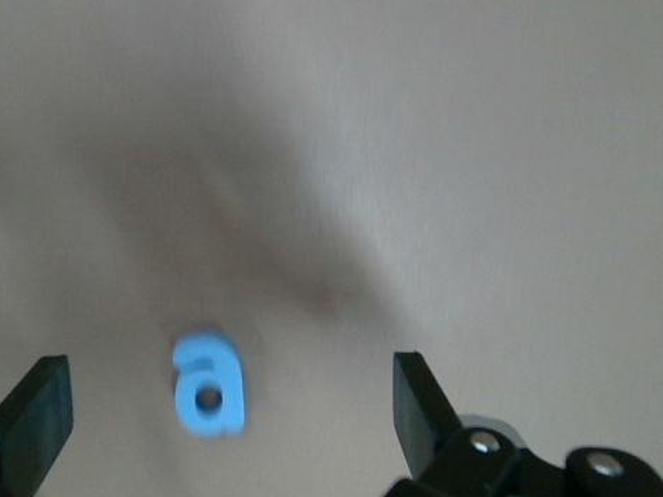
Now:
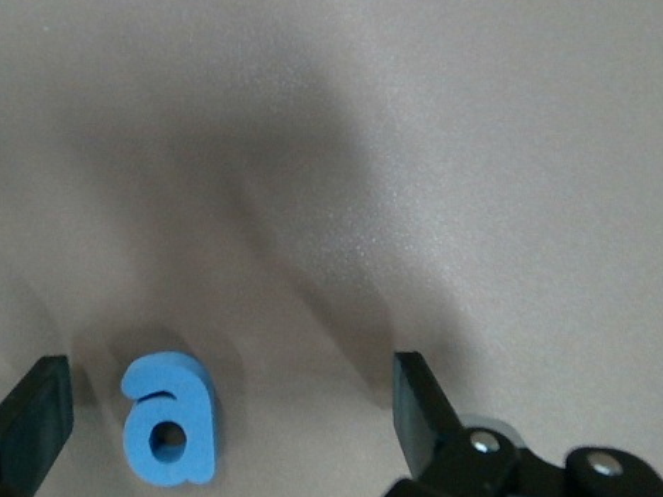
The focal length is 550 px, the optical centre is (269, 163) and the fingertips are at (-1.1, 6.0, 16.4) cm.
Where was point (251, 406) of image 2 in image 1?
[271, 372]
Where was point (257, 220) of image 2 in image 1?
[242, 225]
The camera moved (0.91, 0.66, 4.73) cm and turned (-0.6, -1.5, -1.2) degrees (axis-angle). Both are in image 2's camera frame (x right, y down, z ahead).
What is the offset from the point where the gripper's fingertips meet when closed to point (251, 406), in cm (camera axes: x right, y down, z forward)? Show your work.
Match in image 1: (271, 372)
Lens distortion: small
Without the rotation = (271, 372) rotated by (0.6, 1.5, 1.2) degrees = (281, 366)
Disparity in y = 366 - 406 = -40 px
Pixels from centre = 366 - 163 = 203 px
Depth = (focal length · move down - pixels from centre · move ahead) / disparity = (550 · 0.66 - 203 · 4.73) / (-40) = (363 - 960.19) / (-40) = -597.19 / (-40) = 14.9 cm
Right of the camera = (x - centre x) · depth / focal length = (251 - 269) · 14.9 / 550 = -0.5 cm
Down from the camera = (y - centre y) · depth / focal length = (406 - 163) · 14.9 / 550 = 6.6 cm
From the fingertips = (right, down, depth) - fingertips = (-0.5, 6.6, 14.9) - (-1.1, 6.0, 16.4) = (0.6, 0.6, -1.5) cm
If I closed now, would that point be between the fingertips? yes
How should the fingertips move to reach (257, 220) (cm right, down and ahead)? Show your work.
Match in image 1: (242, 225)
Lens distortion: small
Without the rotation = (242, 225) rotated by (0.6, 1.5, 1.2) degrees = (255, 219)
Disparity in x = 255 - 257 = -2 px, too small to triangulate
Depth ≈ 14.8 cm
Right of the camera = (x - centre x) · depth / focal length = (257 - 269) · 14.8 / 550 = -0.3 cm
Down from the camera = (y - centre y) · depth / focal length = (220 - 163) · 14.8 / 550 = 1.5 cm
From the fingertips = (right, down, depth) - fingertips = (-0.3, 1.5, 14.8) - (-1.1, 6.0, 16.4) = (0.8, -4.5, -1.6) cm
If I closed now, would that point be between the fingertips? no
